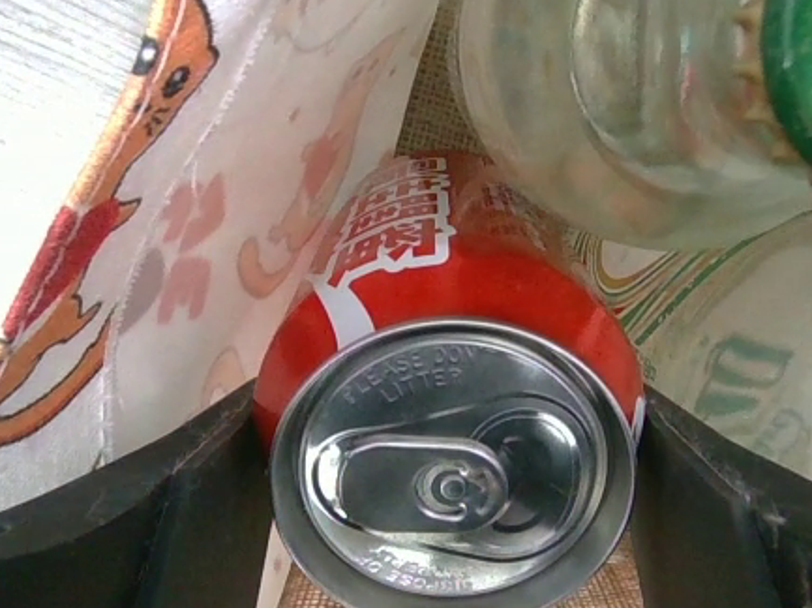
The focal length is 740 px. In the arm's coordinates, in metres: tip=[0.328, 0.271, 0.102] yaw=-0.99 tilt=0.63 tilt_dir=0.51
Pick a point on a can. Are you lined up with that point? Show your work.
Can: pixel (447, 395)
Where the gripper would land if it went straight down: (449, 397)
Offset right in the picture ≈ -0.002 m
Offset up in the picture ≈ 0.015 m
Picture right, in the arm's axes = (cos(yaw), sin(yaw)) = (cos(-0.99), sin(-0.99)) = (0.549, -0.836)
Picture up, in the arm's axes = (-sin(yaw), cos(yaw)) = (0.836, 0.549)
Move = offset right × picture right + offset up × picture up = -0.002 × (0.549, -0.836) + 0.015 × (0.836, 0.549) = (0.011, 0.010) m
Goal = tip + move = (0.328, 0.271) + (0.011, 0.010) = (0.339, 0.281) m
Length of the move = √(0.011² + 0.010²) = 0.015 m
Lined up (within 0.02 m)? 0.015 < 0.02, so yes
